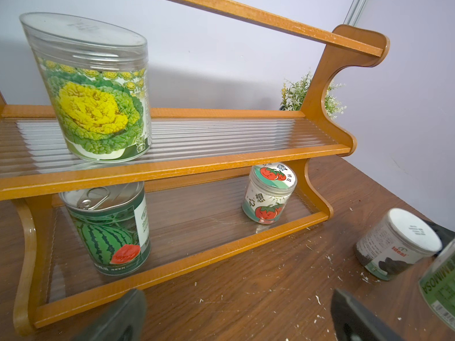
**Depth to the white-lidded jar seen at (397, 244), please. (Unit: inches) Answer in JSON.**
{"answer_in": 12.5}

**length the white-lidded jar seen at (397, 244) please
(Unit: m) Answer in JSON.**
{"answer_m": 0.123}

